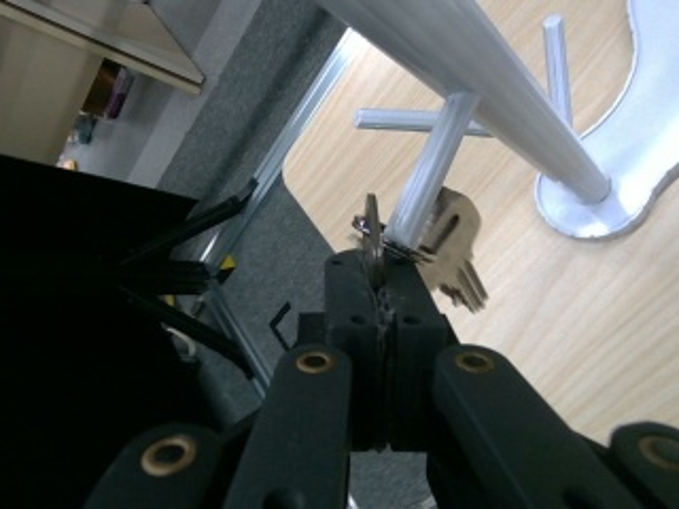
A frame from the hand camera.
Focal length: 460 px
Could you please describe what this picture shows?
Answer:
A black robotic gripper is at a silvery stand with several pegs, where some metal keys hang near the gripper's tips, above a light wood-patterned tabletop and a grey carpeted floor.
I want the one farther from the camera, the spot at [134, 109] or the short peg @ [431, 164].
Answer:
spot at [134, 109]
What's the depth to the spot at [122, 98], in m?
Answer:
2.07
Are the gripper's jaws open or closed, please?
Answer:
The gripper's jaws are closed, or very nearly so.
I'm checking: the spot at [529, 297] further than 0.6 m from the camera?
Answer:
Nope
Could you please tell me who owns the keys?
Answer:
Sorry, the photo can't tell me that.
